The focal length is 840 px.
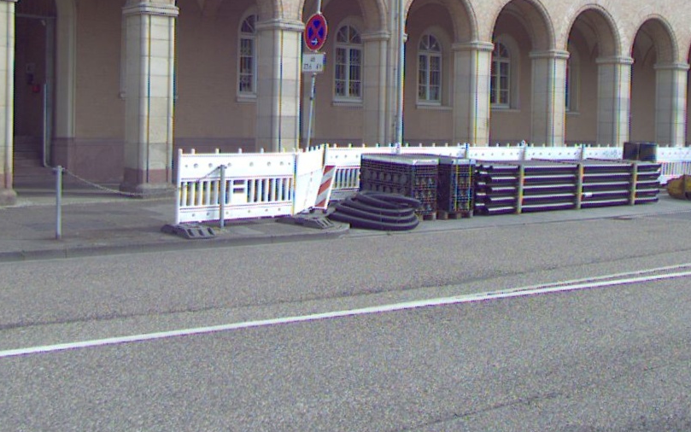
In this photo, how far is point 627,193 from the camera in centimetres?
1931

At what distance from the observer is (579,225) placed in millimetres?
13784

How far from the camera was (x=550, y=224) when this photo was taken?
14.0 m

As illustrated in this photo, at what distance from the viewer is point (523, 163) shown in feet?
54.8

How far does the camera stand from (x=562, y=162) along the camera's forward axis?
17.7 m

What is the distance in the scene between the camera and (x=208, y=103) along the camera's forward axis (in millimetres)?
19606

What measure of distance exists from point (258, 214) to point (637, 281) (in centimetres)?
570

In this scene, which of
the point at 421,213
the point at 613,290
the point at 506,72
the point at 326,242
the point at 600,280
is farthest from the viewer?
the point at 506,72

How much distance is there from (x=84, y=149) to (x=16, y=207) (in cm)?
555

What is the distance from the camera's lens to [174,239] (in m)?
10.7

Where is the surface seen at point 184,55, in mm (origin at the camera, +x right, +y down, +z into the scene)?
(-3752, -3553, 19015)

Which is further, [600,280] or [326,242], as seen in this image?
[326,242]

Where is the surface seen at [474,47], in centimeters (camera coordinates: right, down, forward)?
(319, -405, 2100)

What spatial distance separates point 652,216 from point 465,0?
296 inches

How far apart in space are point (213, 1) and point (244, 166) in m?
8.20

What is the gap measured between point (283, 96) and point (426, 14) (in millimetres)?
8554

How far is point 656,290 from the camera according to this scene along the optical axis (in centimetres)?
850

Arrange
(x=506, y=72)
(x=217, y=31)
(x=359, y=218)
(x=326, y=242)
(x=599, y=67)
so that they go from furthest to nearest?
(x=506, y=72) → (x=599, y=67) → (x=217, y=31) → (x=359, y=218) → (x=326, y=242)

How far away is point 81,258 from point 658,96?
74.0 feet

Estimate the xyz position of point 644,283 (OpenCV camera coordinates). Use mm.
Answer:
(2910, 618, 8680)

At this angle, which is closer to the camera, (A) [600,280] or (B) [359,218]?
(A) [600,280]

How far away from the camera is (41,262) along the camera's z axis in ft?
28.7

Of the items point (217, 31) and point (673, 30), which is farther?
point (673, 30)
